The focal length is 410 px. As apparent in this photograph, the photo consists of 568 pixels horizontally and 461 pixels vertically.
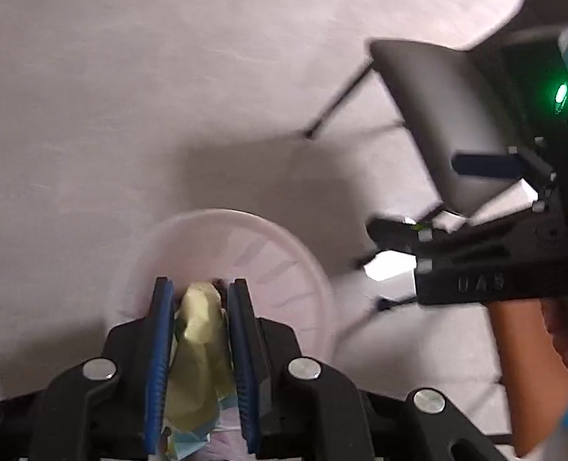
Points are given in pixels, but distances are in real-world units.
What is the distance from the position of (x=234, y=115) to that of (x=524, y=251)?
3.629ft

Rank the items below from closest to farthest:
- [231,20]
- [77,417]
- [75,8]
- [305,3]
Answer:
[77,417]
[75,8]
[231,20]
[305,3]

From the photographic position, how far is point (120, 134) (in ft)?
3.34

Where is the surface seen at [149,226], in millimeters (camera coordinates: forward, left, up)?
(965, 331, 9)

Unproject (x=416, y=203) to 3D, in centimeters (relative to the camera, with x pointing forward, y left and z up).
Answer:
(130.8, -44.7, 8.3)

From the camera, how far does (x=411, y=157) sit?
1375mm

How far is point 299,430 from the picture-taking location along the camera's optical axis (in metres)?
0.07

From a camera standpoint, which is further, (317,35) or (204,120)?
(317,35)

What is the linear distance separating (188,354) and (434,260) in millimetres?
118

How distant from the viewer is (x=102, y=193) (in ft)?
3.10

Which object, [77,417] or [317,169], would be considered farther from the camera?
[317,169]

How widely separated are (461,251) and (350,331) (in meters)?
0.94

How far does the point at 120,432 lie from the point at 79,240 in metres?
0.95

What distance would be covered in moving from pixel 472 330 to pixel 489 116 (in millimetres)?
703

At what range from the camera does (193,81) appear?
1.16m

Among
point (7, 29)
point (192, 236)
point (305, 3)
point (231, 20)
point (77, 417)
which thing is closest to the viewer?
point (77, 417)

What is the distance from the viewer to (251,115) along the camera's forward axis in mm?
1188

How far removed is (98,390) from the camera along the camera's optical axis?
0.07 meters

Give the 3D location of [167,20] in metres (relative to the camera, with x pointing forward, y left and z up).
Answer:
(1.215, 0.376, 0.725)

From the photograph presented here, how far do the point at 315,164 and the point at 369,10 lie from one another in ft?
3.16

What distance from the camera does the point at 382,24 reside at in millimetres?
1633

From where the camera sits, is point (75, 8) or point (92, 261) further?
point (75, 8)

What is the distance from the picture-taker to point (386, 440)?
0.07 meters
